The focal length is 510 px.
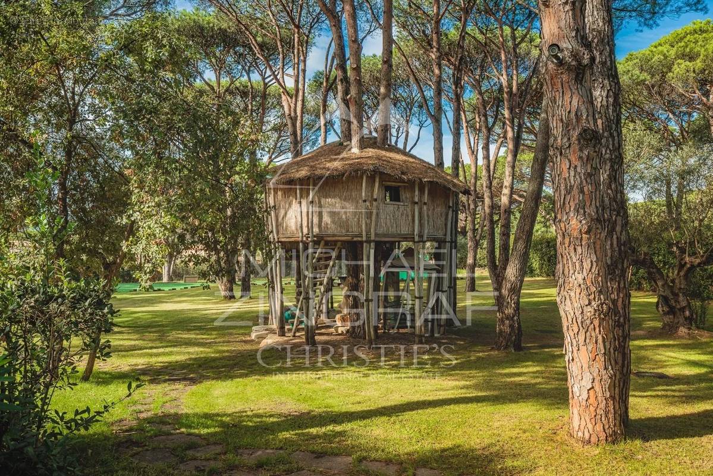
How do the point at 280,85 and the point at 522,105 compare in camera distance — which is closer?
the point at 522,105

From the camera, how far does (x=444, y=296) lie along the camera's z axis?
53.8ft

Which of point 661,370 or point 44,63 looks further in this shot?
point 661,370

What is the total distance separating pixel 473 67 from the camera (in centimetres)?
2456

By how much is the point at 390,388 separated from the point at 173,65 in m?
7.58

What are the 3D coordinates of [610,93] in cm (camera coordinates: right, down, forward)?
(322, -183, 644)

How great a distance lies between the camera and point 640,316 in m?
18.4

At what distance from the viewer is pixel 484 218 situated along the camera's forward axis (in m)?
27.1

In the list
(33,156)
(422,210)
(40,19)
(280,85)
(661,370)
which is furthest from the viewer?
(280,85)

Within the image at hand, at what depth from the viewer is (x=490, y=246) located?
19.1 metres

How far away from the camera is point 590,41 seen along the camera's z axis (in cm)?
638

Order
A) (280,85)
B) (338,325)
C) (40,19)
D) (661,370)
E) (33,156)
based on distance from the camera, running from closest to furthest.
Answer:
(33,156) < (40,19) < (661,370) < (338,325) < (280,85)

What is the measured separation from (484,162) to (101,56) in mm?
18705

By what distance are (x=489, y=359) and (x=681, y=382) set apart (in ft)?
13.4

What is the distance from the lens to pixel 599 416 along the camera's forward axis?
21.4 feet

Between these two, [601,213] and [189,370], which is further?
[189,370]

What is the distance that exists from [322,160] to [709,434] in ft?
34.9

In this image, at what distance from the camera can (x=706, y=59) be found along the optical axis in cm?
2225

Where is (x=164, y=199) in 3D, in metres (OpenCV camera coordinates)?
(-3.14, -0.63, 8.33)

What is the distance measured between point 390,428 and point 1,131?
344 inches

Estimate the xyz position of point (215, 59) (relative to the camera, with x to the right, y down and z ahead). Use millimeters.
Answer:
(-7190, -9116, 25953)

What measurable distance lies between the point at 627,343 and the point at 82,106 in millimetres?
10491

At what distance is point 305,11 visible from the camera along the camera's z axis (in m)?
23.5
